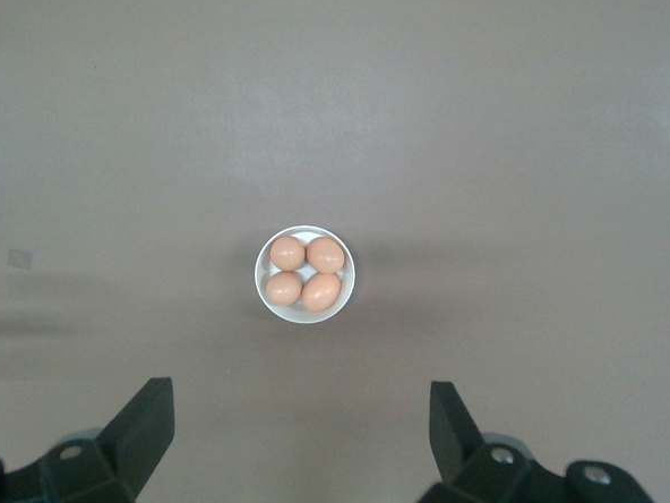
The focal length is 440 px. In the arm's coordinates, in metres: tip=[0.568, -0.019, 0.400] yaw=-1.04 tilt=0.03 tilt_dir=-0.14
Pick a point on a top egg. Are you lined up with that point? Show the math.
Top egg: pixel (288, 254)
Where the gripper would land: (317, 254)
Gap right in the picture ≈ -0.035 m
Gap up in the picture ≈ 0.002 m
Picture right, in the arm's axes = (cos(yaw), sin(yaw)) = (cos(-1.04), sin(-1.04)) = (0.506, -0.862)
Picture up, in the arm's axes = (-sin(yaw), cos(yaw)) = (0.862, 0.506)
Move = gap right × picture right + gap up × picture up = -0.035 × (0.506, -0.862) + 0.002 × (0.862, 0.506) = (-0.016, 0.031) m
New position = tip + move = (0.568, -0.019) + (-0.016, 0.031) = (0.552, 0.012) m
Distance to move = √((-0.016)² + 0.031²) = 0.035 m
Lined up (within 0.02 m)? 0.035 ≥ 0.02, so no
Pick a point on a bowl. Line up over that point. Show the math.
Bowl: pixel (294, 313)
Where the gripper would land: (317, 254)
Gap right in the picture ≈ -0.029 m
Gap up in the picture ≈ -0.073 m
Picture right, in the arm's axes = (cos(yaw), sin(yaw)) = (cos(-1.04), sin(-1.04)) = (0.506, -0.862)
Picture up, in the arm's axes = (-sin(yaw), cos(yaw)) = (0.862, 0.506)
Move = gap right × picture right + gap up × picture up = -0.029 × (0.506, -0.862) + (-0.073) × (0.862, 0.506) = (-0.078, -0.012) m
New position = tip + move = (0.568, -0.019) + (-0.078, -0.012) = (0.490, -0.031) m
Distance to move = √((-0.078)² + (-0.012)²) = 0.079 m
Lined up already (within 0.02 m)? 0.079 ≥ 0.02, so no
